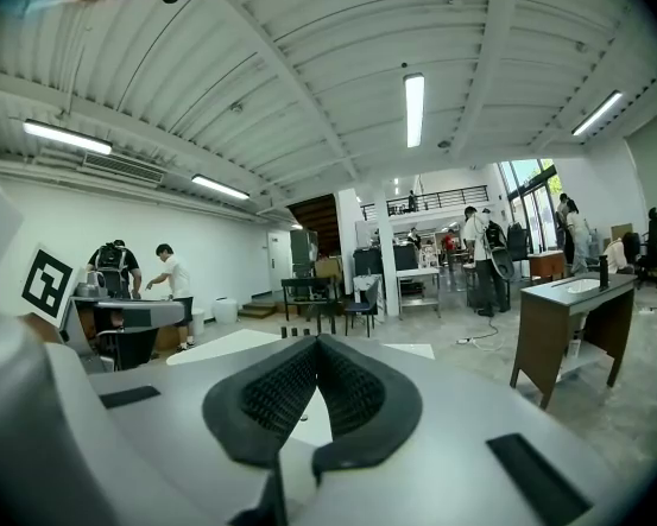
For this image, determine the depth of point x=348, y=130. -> 2.07 m.
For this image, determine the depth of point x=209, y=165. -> 2.09 m.
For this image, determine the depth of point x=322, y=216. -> 4.61 m.
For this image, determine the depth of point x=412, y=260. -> 3.31 m.
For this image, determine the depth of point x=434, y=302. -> 2.87 m.
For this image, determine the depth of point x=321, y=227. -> 4.86 m.
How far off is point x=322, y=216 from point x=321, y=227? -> 0.35 m.
